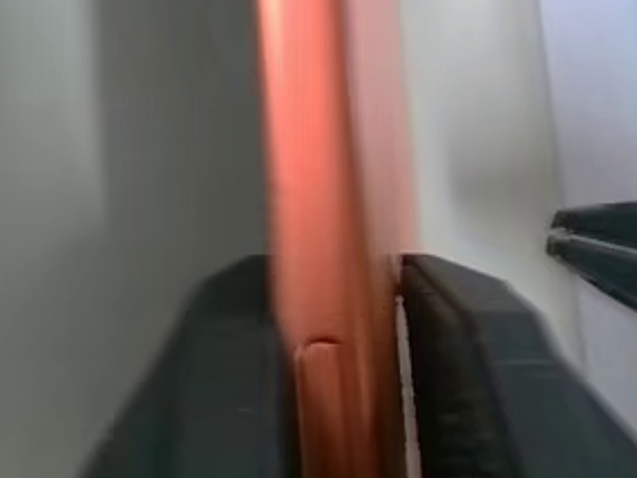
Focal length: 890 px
which one closer to camera, the surface at x=537, y=61 or the surface at x=282, y=423?
surface at x=282, y=423
How far away does the surface at x=276, y=298 sit from the point where this was shot? (in cm)
7.6
Tell me how far into the scene the surface at x=273, y=115 sits, measured from the camera. (in cm)
7.3
